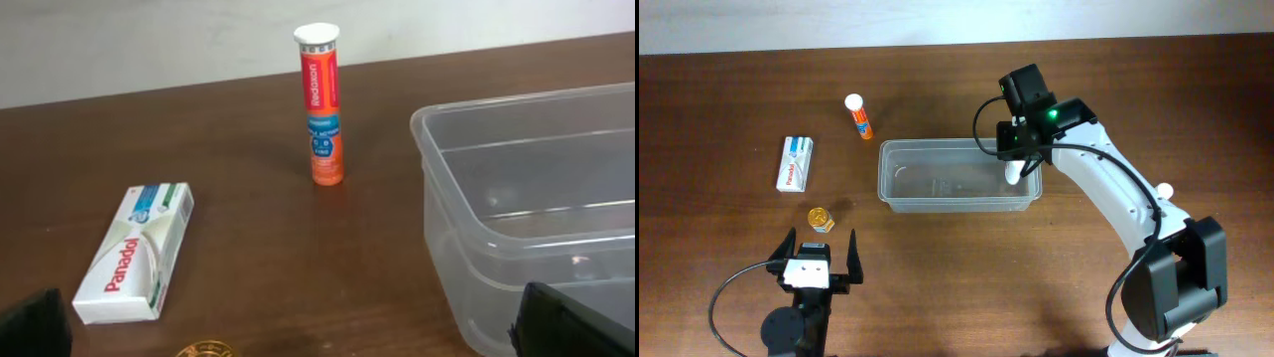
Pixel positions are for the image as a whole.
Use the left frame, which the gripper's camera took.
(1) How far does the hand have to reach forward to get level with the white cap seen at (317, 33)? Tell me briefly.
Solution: 27cm in the pointing direction.
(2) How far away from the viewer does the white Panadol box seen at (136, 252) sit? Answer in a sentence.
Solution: I'd estimate 32cm.
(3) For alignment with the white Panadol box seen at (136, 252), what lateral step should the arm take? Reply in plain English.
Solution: Roughly 11cm to the left for the white Panadol box seen at (136, 252).
